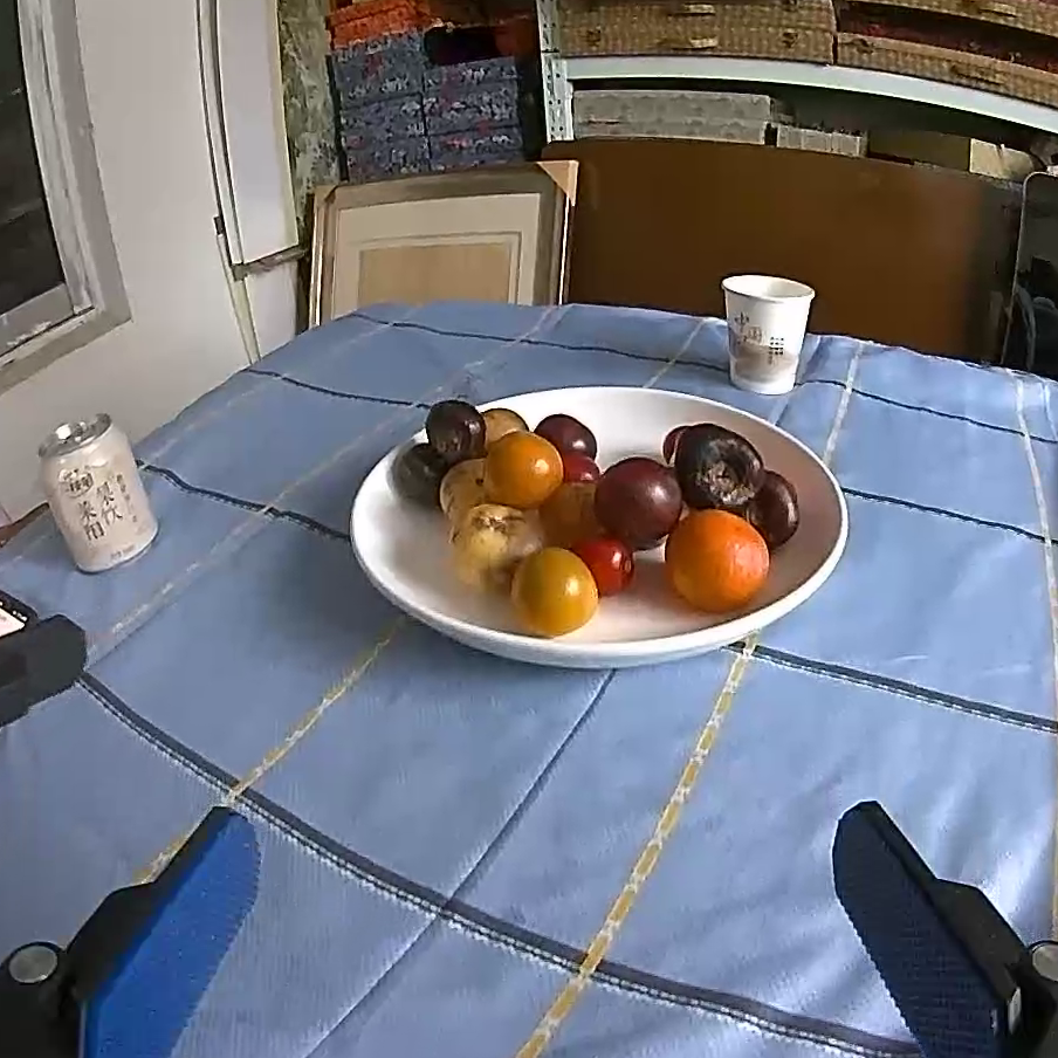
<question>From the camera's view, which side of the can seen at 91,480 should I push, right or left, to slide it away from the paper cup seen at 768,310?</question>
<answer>Right.</answer>
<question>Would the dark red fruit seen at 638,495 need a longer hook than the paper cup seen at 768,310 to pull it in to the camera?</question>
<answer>No.</answer>
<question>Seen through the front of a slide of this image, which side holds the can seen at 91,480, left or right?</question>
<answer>Left.</answer>
